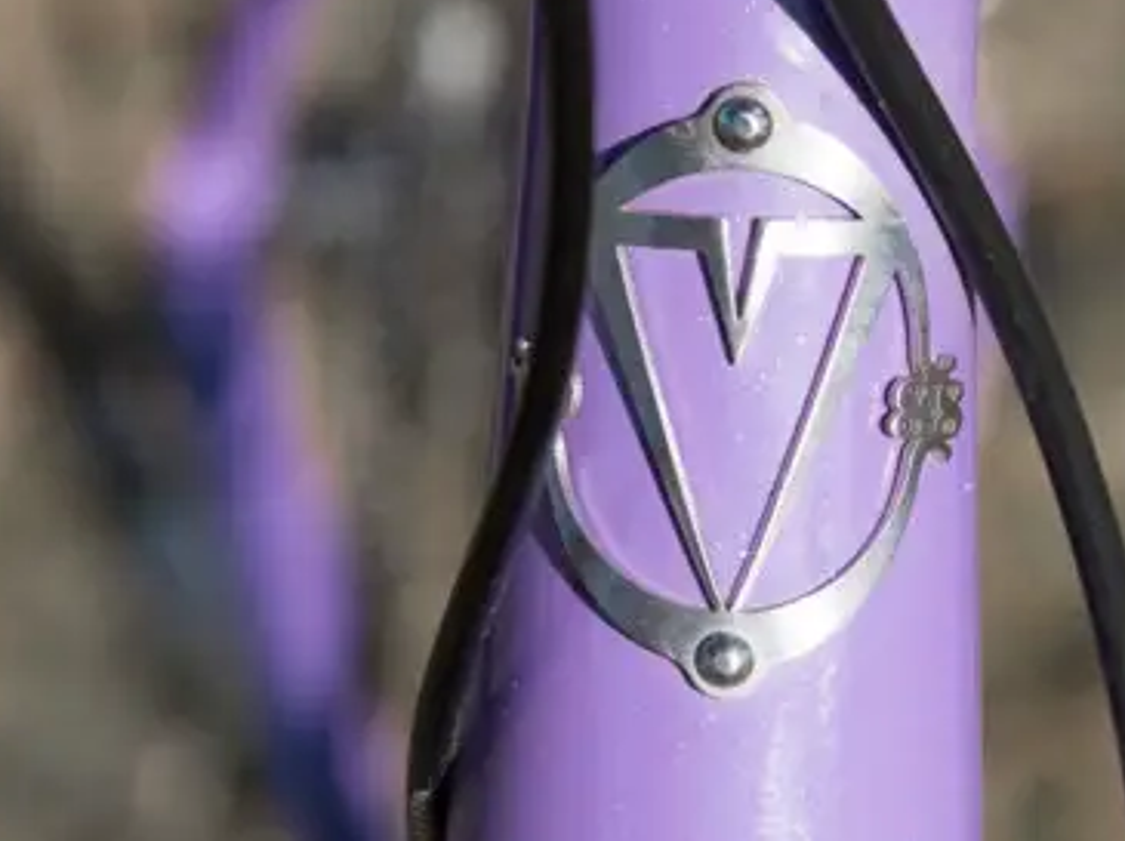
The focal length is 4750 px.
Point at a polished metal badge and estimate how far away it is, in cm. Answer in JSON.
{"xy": [630, 355], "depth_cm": 41.0}
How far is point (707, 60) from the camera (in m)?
0.406
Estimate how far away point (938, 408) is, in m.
0.415
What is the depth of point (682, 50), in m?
0.406
